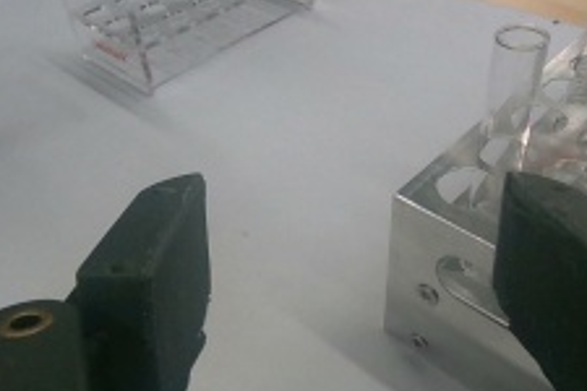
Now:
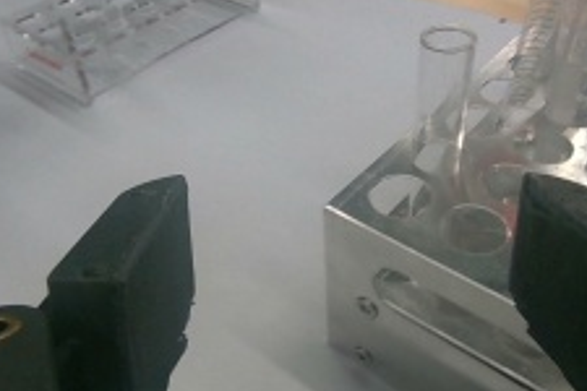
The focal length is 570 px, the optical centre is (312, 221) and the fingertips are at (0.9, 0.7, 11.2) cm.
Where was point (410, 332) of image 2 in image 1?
[470, 319]
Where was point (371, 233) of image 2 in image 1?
[439, 221]
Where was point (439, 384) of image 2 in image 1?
[493, 371]
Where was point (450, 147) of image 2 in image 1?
[513, 142]
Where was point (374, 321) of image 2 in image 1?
[434, 308]
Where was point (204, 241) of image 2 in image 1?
[263, 229]
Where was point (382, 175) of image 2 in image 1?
[448, 167]
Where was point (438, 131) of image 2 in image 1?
[502, 127]
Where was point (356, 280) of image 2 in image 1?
[419, 267]
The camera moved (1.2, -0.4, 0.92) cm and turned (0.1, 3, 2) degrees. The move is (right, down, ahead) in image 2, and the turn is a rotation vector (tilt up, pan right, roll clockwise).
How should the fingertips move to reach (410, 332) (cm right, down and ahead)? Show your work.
In image 1: (470, 319)
Lens distortion: small
Corrected for the turn = (470, 319) rotated by (-0.1, -3, -2) degrees = (442, 314)
Disparity in x = 442 − 410 = 32 px
Pixels from centre = 442 − 312 = 130 px
Depth = (focal length × move right − pixels from centre × move ahead) ÷ disparity = (570 × 1.2 − 130 × 0.92) ÷ 32 = (684 − 119.6) ÷ 32 = 564.4 ÷ 32 = 17.6 cm
Right of the camera = (x − centre x) × depth ÷ focal length = (410 − 312) × 17.6 ÷ 570 = 3.0 cm
Down from the camera = (y − centre y) × depth ÷ focal length = (332 − 221) × 17.6 ÷ 570 = 3.4 cm
Offset = (right, down, depth) − fingertips = (3.0, 3.4, 17.6) − (0.9, 0.7, 11.2) = (2.1, 2.7, 6.4) cm
Would the fingertips close on that exact spot? no
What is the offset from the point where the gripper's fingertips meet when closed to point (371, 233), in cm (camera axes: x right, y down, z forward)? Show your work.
In image 1: (439, 221)
Lens distortion: small
Corrected for the turn = (439, 221) rotated by (-0.1, -3, -2) degrees = (408, 218)
Disparity in x = 408 − 371 = 37 px
Pixels from centre = 408 − 312 = 96 px
Depth = (focal length × move right − pixels from centre × move ahead) ÷ disparity = (570 × 1.2 − 96 × 0.92) ÷ 37 = (684 − 88.32) ÷ 37 = 595.68 ÷ 37 = 16.1 cm
Right of the camera = (x − centre x) × depth ÷ focal length = (371 − 312) × 16.1 ÷ 570 = 1.7 cm
Down from the camera = (y − centre y) × depth ÷ focal length = (233 − 221) × 16.1 ÷ 570 = 0.3 cm
Offset = (right, down, depth) − fingertips = (1.7, 0.3, 16.1) − (0.9, 0.7, 11.2) = (0.8, -0.4, 4.9) cm
Would the fingertips close on that exact spot? no
